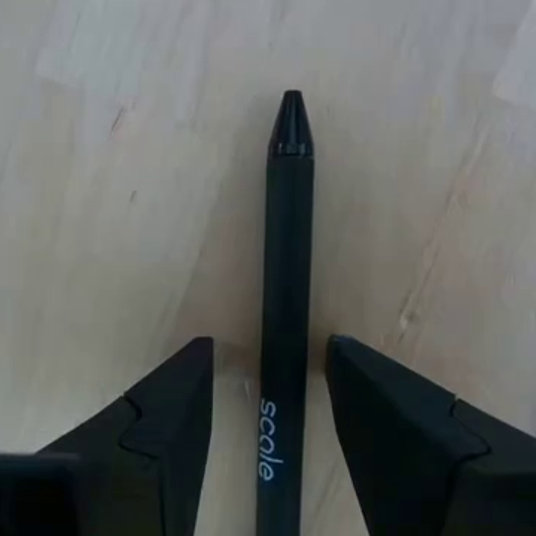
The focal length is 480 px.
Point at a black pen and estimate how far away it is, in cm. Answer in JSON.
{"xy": [285, 255], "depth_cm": 10.6}
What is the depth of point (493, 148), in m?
0.113
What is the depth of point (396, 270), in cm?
11.5
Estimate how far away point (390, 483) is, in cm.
6.2
